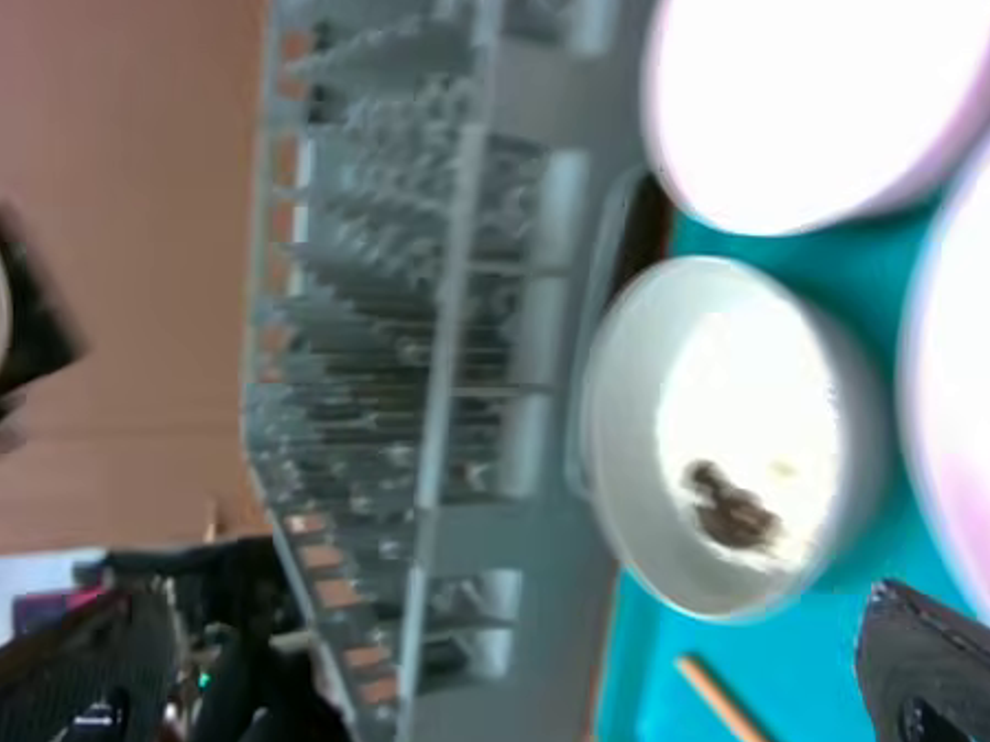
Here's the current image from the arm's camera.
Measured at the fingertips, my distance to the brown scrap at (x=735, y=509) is 7 inches.
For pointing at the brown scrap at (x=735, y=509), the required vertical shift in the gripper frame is down.
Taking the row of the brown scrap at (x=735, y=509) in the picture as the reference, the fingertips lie below it.
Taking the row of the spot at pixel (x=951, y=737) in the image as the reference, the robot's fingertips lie above it.
